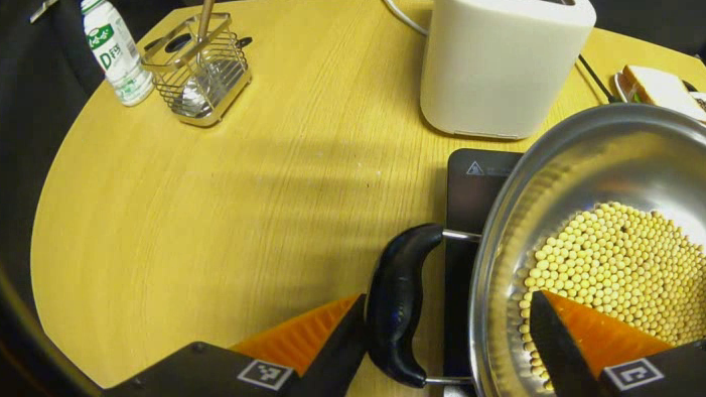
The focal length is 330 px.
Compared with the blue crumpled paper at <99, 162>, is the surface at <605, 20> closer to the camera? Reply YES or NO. I can't answer that: there isn't a blue crumpled paper in the photo.
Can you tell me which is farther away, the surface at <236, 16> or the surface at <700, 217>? the surface at <236, 16>
